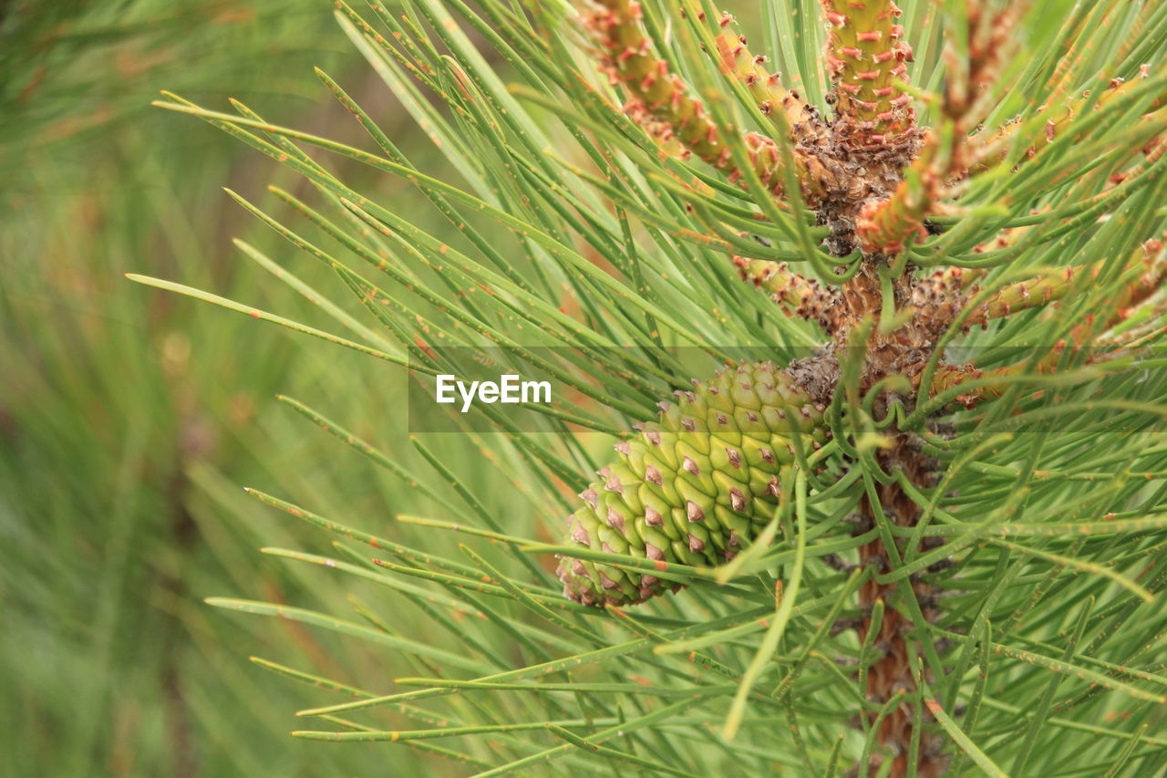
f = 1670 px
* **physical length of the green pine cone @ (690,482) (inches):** 2.8
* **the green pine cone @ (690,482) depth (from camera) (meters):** 0.371
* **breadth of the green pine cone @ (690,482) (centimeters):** 3.6
